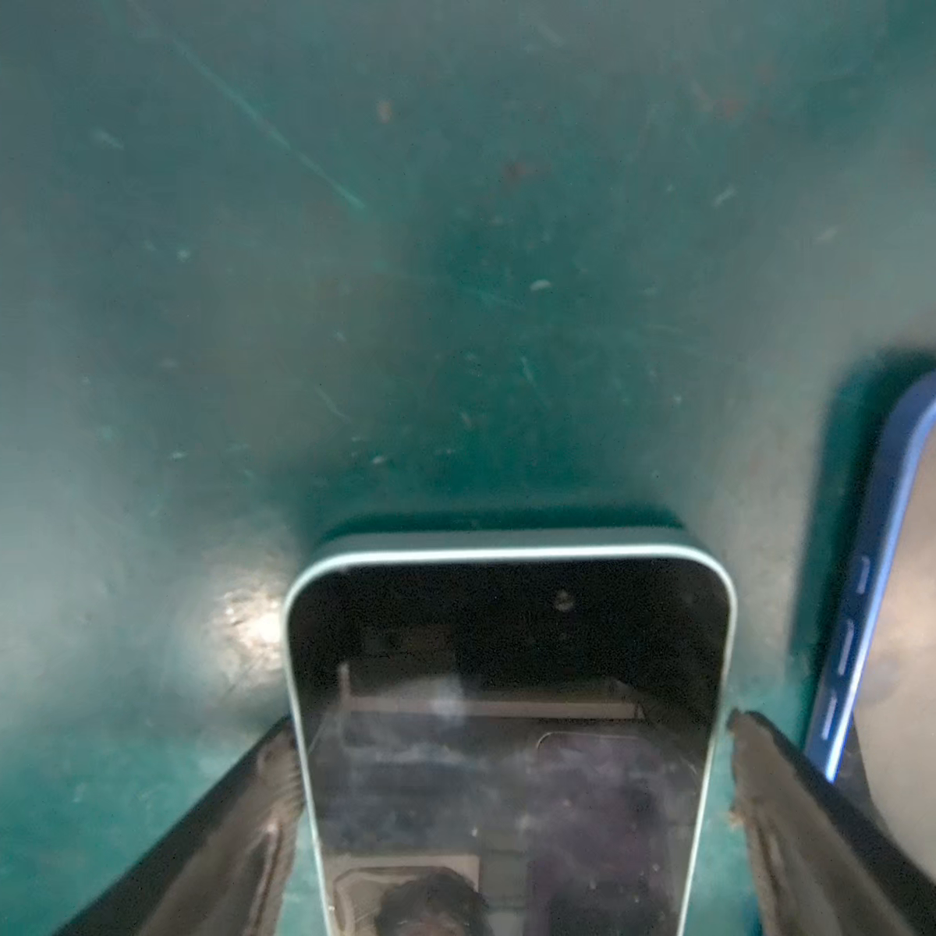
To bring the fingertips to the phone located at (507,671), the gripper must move 0.001m left, 0.024m up and 0.003m back.
